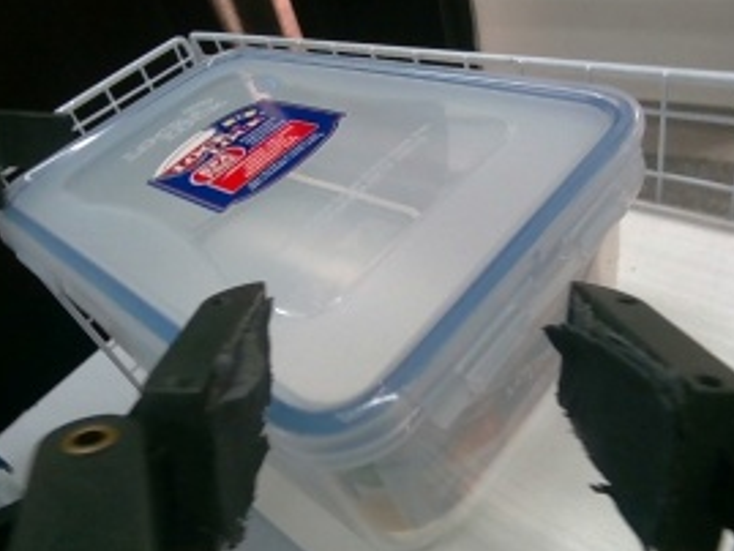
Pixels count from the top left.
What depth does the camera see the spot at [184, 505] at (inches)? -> The z-distance from the camera to the spot at [184, 505] is 2.9 in.
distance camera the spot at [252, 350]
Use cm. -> In this image, the depth of the spot at [252, 350] is roughly 8.9 cm.
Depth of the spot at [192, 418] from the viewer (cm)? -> Looking through the camera, the spot at [192, 418] is about 7.0 cm away.
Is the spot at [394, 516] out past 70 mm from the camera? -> Yes
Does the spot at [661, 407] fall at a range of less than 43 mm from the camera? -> No
